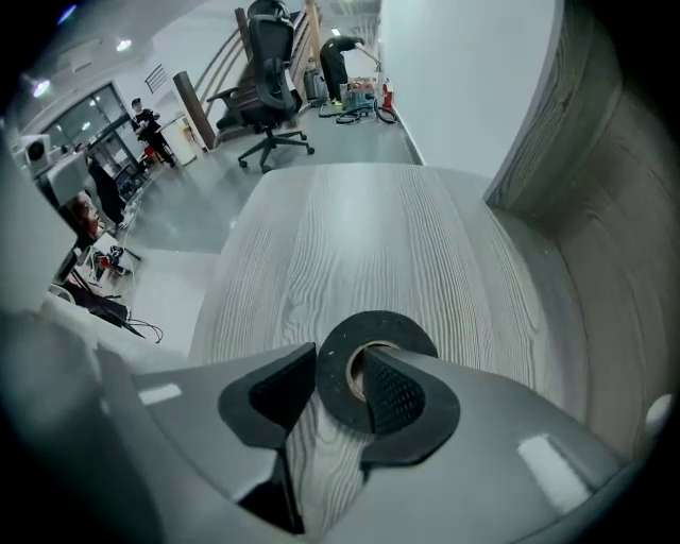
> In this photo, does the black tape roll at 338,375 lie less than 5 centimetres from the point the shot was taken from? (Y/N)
N
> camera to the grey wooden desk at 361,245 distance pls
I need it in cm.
14.3 centimetres
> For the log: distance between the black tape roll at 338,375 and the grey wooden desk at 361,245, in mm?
106 millimetres
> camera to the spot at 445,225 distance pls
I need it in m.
0.146 metres
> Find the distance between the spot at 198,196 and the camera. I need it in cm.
118.2 centimetres
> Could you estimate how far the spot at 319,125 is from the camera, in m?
1.512 metres
